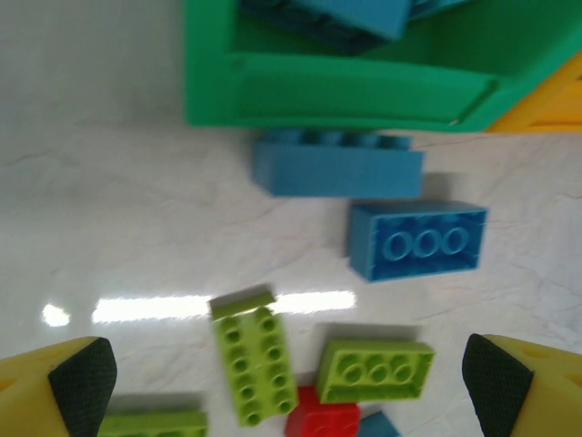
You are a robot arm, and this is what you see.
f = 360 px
Q1. Relative to the gripper's current aim, how far over and up or down is the red brick? I need it in inches.
A1. Right 0.7 inches and down 3.8 inches.

Q2. From fingertips to the green container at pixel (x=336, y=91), what's the distance? I need it in inches.
A2. Around 3.2 inches.

Q3. Determine if the end effector, advanced 5 inches along its pointing direction, would still be short of the red brick. Answer yes or no.
A3. No.

